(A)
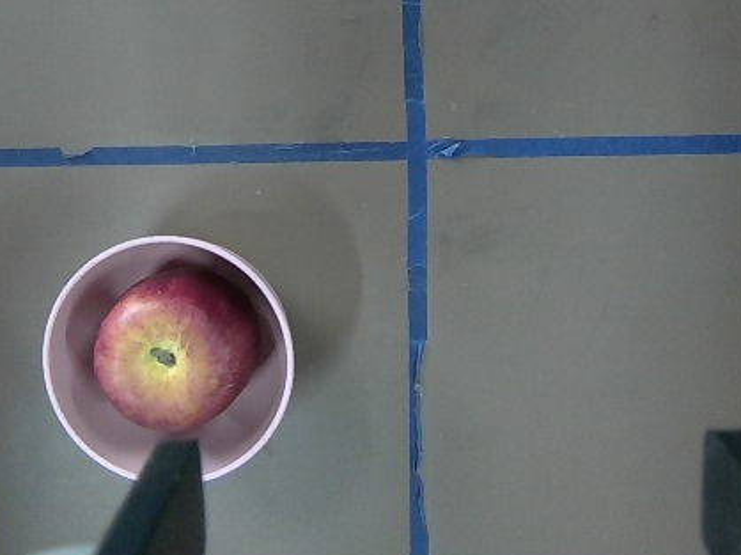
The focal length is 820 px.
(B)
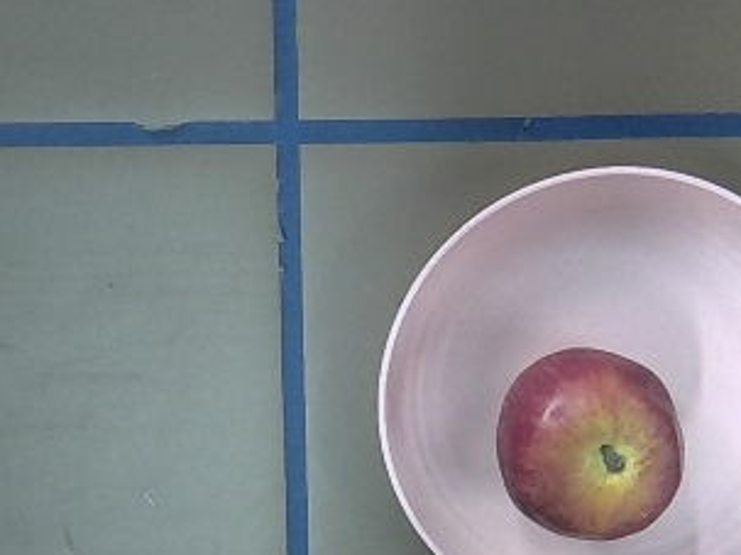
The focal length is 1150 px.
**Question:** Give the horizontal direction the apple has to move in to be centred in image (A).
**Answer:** right

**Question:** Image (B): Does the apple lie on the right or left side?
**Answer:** right

